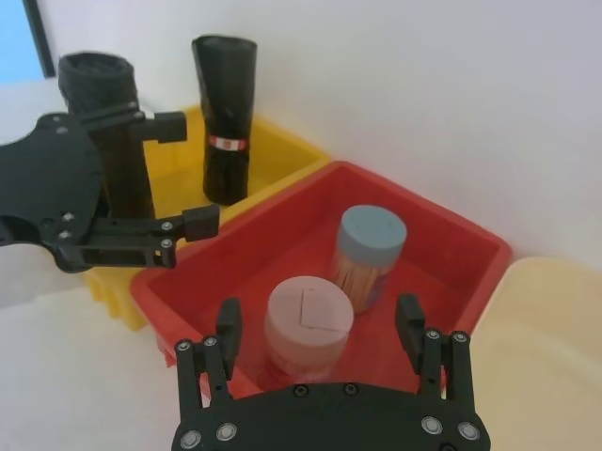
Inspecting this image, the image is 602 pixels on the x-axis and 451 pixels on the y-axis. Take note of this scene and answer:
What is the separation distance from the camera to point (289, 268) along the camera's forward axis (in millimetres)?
327

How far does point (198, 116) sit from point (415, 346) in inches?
13.13

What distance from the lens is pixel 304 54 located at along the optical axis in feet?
1.192

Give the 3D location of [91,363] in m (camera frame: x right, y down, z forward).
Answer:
(-0.142, 0.093, 0.246)

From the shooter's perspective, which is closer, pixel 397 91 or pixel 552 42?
pixel 552 42

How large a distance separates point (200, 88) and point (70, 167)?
17.5cm

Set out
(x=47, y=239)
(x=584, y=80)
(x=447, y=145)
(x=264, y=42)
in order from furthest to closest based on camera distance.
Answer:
1. (x=264, y=42)
2. (x=447, y=145)
3. (x=584, y=80)
4. (x=47, y=239)

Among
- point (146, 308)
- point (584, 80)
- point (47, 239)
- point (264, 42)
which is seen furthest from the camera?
point (264, 42)

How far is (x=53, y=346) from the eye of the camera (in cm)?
25.1

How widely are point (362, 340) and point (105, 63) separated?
25.7 centimetres

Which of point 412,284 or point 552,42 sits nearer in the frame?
point 552,42

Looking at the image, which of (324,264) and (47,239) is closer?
(47,239)

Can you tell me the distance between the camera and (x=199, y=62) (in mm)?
290

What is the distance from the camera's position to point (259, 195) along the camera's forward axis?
0.979 feet

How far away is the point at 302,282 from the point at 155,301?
84 mm

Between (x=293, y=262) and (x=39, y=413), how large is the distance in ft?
0.669

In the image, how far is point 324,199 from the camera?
35.4 centimetres

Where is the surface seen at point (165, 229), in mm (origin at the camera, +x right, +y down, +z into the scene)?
(-64, 2, 171)

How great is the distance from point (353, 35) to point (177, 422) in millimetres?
331

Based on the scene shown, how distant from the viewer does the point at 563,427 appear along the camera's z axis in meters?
0.252

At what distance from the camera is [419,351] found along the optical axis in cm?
14.1

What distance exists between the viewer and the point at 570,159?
26.8cm

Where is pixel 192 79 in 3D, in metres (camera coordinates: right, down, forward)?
(-0.139, -0.184, 0.463)
